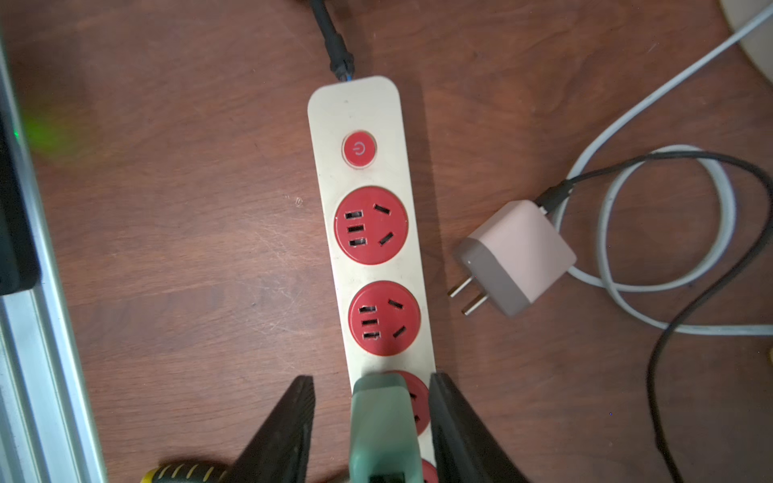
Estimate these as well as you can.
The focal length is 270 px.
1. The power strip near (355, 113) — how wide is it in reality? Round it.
Around 0.04 m.
